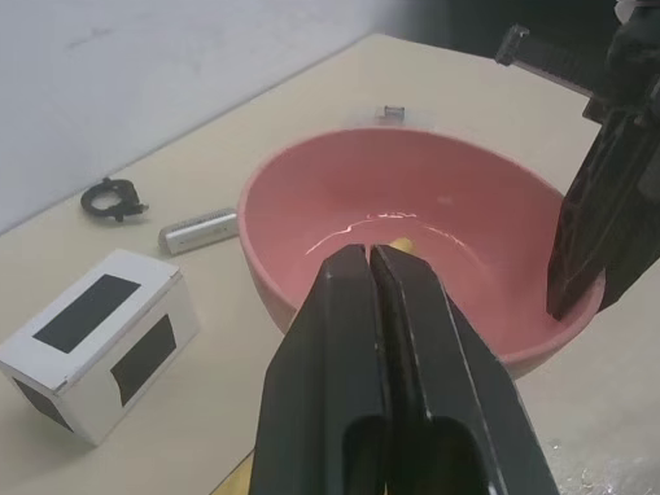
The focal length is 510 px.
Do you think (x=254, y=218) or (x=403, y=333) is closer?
(x=403, y=333)

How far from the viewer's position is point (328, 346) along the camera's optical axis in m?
0.065

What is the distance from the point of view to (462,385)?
62 millimetres

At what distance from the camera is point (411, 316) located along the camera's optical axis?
69 millimetres

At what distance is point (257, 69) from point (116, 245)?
1.141ft

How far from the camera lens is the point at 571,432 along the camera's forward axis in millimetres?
316

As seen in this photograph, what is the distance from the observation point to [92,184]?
0.561 meters

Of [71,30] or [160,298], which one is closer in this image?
[160,298]

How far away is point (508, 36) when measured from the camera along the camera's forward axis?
175 millimetres

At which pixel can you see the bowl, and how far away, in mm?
(418, 210), 256 mm

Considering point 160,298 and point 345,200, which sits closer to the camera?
point 345,200

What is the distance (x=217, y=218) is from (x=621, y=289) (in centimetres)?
33.8

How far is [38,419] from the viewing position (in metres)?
0.332

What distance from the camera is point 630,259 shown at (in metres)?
0.182

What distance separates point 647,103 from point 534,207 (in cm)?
7.1

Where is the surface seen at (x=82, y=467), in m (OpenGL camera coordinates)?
(-0.148, -0.131, -0.307)

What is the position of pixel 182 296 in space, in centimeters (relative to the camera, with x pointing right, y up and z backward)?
(-10.0, -3.3, -34.8)

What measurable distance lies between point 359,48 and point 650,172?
0.732 meters
